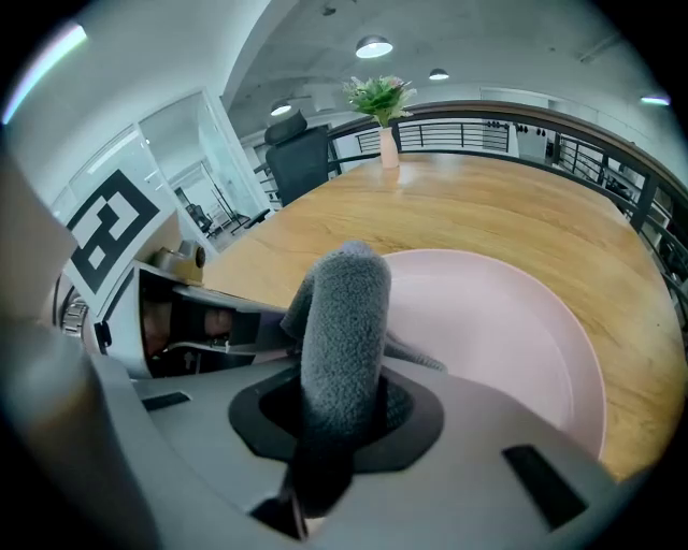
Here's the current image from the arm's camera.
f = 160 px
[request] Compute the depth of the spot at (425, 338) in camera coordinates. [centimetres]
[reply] 11.7
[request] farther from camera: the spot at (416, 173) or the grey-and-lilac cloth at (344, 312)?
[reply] spot at (416, 173)
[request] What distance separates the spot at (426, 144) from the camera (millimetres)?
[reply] 3661
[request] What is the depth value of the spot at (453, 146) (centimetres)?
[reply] 327.0
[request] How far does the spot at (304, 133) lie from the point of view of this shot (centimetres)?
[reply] 84.1
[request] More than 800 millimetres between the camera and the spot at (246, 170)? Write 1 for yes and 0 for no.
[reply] 1
